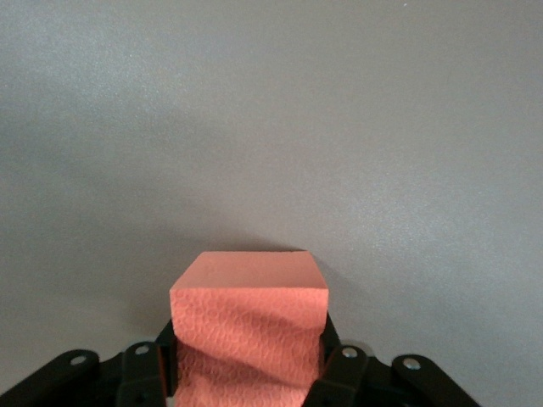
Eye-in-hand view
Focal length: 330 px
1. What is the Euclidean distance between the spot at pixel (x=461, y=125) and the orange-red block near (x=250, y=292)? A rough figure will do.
151 mm.
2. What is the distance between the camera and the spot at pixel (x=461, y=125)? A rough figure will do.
183 mm.
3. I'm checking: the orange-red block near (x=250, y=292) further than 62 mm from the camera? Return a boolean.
True
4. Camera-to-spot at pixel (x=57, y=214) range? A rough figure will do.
177 mm.
